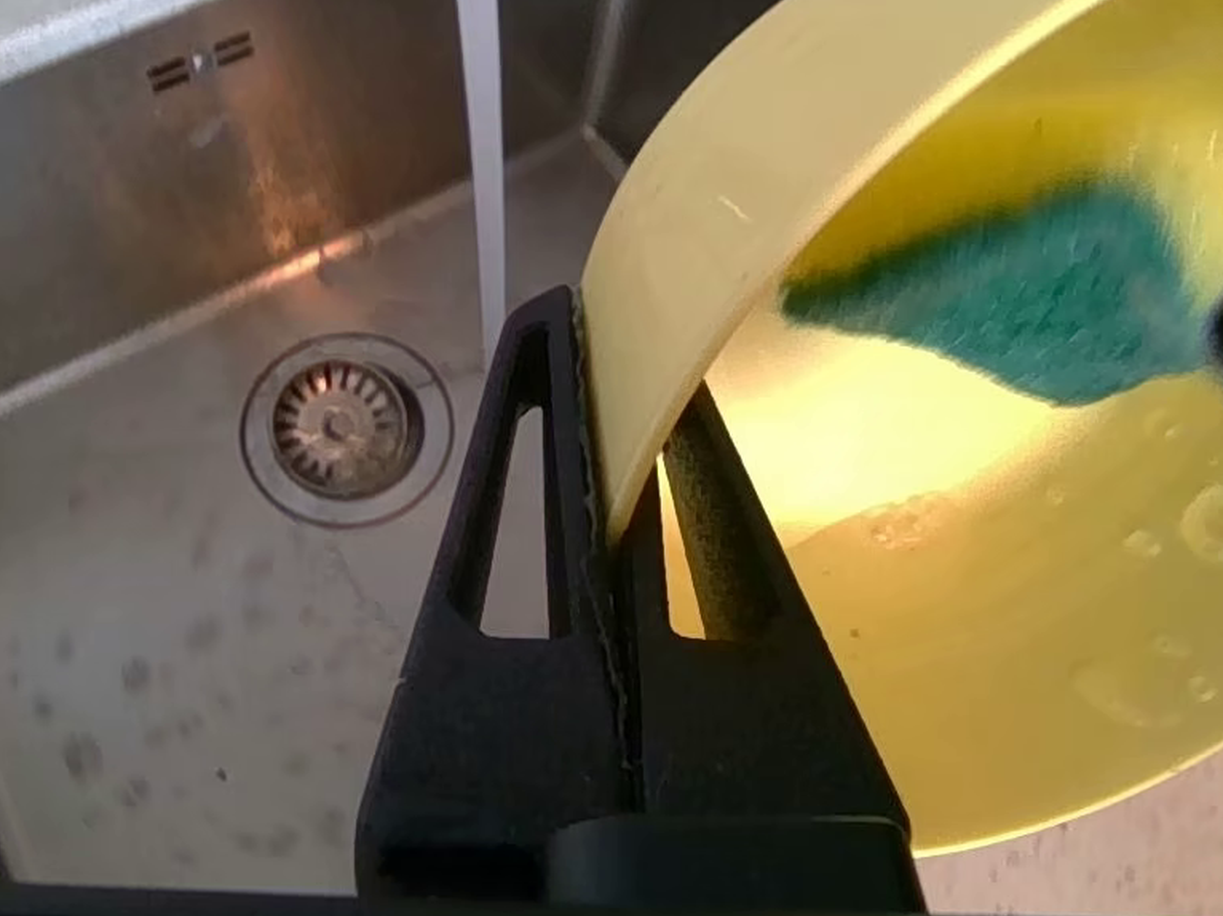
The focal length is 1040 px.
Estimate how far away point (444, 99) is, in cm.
59.4
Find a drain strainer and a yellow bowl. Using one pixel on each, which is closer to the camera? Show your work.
Drain strainer: at (345, 409), depth ≈ 60.9 cm
Yellow bowl: at (1091, 576), depth ≈ 16.3 cm
Depths: 16.3 < 60.9
Closer: yellow bowl
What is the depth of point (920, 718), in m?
0.16
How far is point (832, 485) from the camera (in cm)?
17.5
